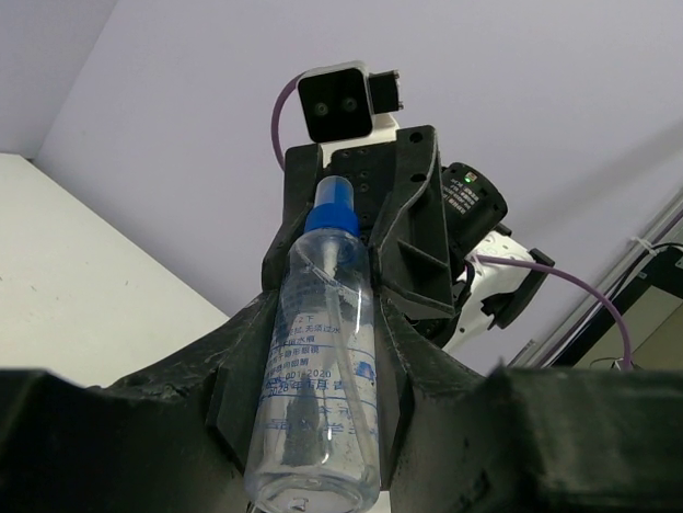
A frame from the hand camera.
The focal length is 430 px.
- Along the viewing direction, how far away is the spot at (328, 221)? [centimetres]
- The spot at (328, 221) sits about 15.9 centimetres away.
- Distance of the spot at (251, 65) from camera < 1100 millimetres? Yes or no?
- yes
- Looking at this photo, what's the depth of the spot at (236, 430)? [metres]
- I'd estimate 0.089 metres.
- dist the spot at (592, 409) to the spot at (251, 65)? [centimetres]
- ~83.9 centimetres
